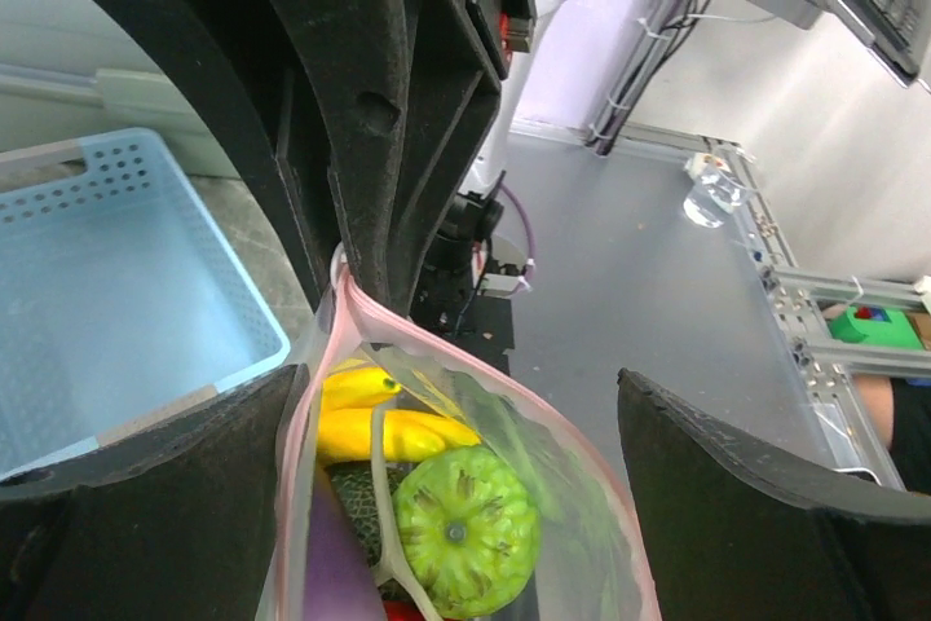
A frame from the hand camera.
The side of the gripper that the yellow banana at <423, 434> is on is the left.
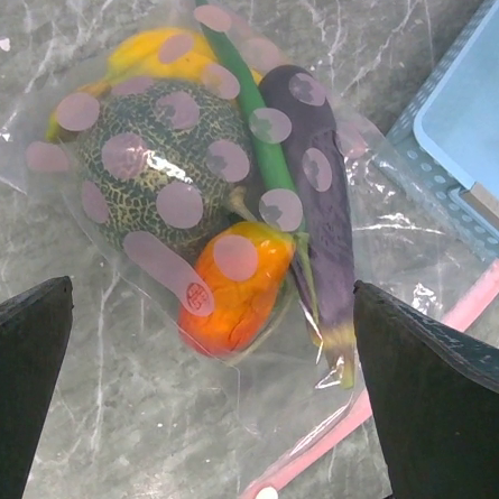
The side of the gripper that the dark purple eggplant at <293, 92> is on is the right.
